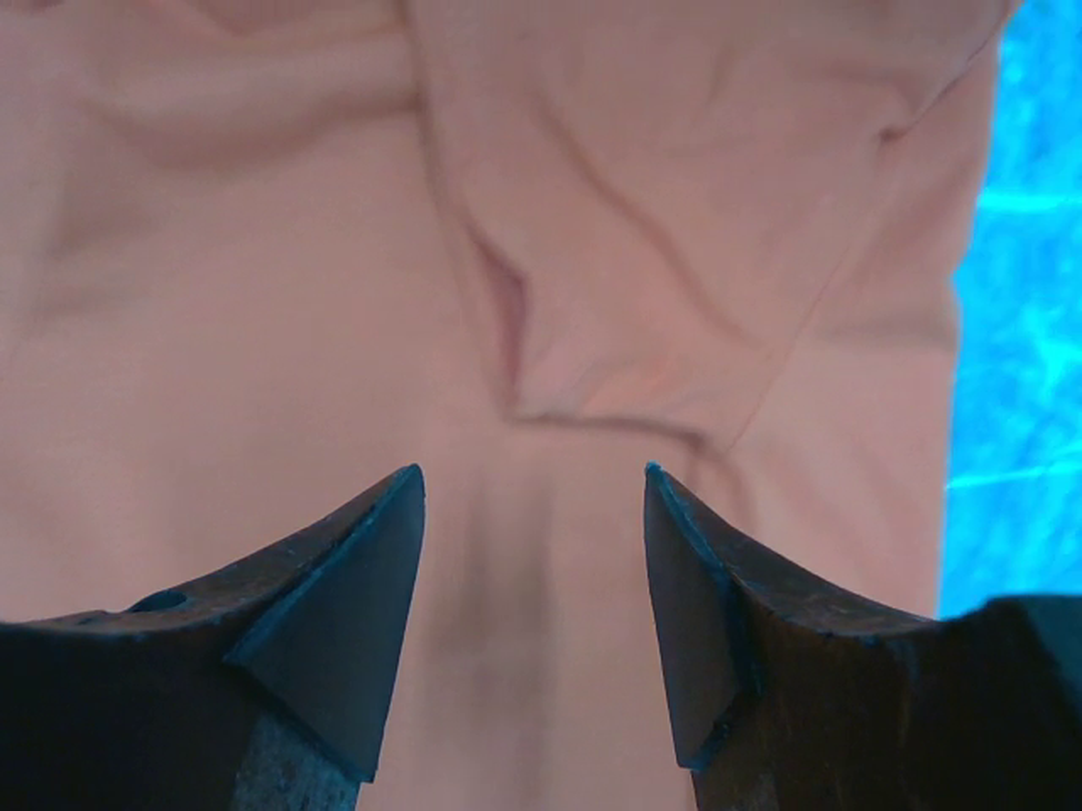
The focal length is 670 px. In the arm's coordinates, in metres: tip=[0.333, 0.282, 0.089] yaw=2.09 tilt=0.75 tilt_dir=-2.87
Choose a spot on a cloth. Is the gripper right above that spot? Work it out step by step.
Cloth: at (531, 249)
Going straight down, the gripper lands at: (492, 426)
Gap right in the picture ≈ 0.013 m
Gap up in the picture ≈ 0.057 m
Picture right, in the arm's axes = (cos(yaw), sin(yaw)) = (cos(2.09), sin(2.09)) = (-0.496, 0.868)
Picture up, in the arm's axes = (-sin(yaw), cos(yaw)) = (-0.868, -0.496)
Move = gap right × picture right + gap up × picture up = 0.013 × (-0.496, 0.868) + 0.057 × (-0.868, -0.496) = (-0.056, -0.017) m
Goal = tip + move = (0.333, 0.282) + (-0.056, -0.017) = (0.277, 0.265) m
Distance to move = √((-0.056)² + (-0.017)²) = 0.059 m
Lined up (within 0.02 m)? 0.059 ≥ 0.02, so no
